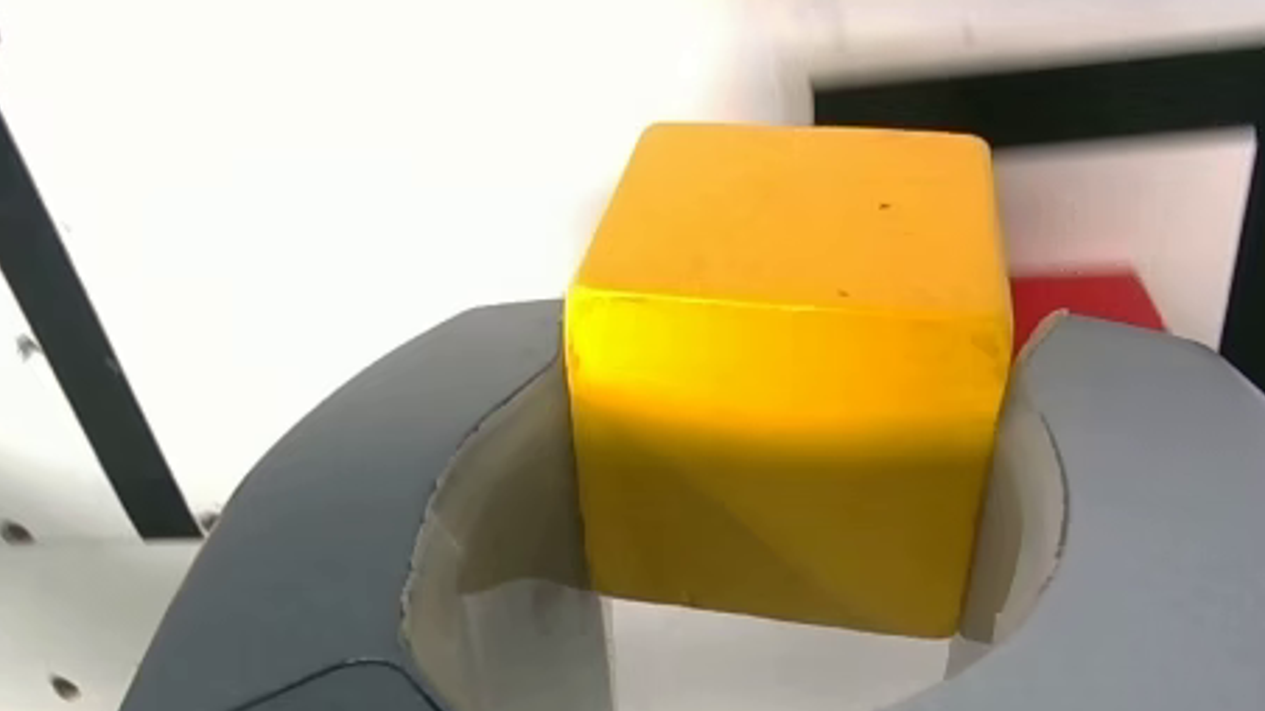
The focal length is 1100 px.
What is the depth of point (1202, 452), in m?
0.081
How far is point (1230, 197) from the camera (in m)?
0.204
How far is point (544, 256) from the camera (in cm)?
23.4
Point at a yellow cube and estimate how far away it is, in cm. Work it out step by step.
Location: (793, 326)
Opposite edges: (568, 360), (1004, 390)
Apparent span = sqrt((1004 - 568)**2 + (390 - 360)**2) = 437 px
Real span ~ 3.9 cm
Depth = focal length * real span / apparent span = 1100 * 3.9 / 437 = 9.8 cm
